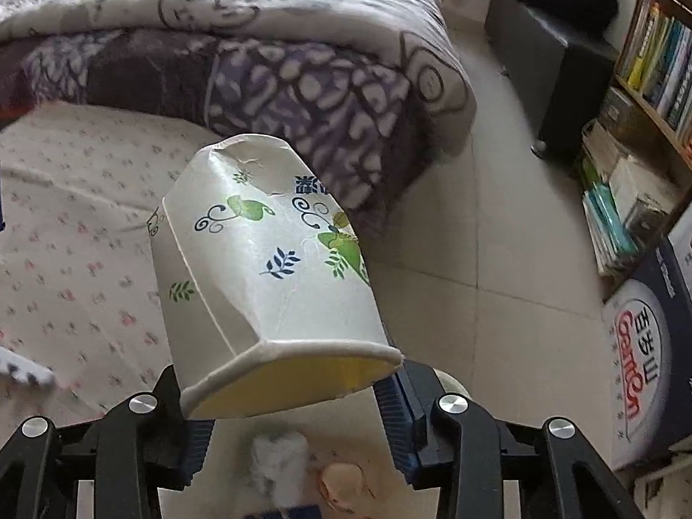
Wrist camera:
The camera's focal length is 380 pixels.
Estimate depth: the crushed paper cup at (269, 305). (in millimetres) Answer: The crushed paper cup at (269, 305) sits about 69 millimetres away.
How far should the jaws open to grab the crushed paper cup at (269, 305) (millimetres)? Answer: It measures about 49 millimetres.
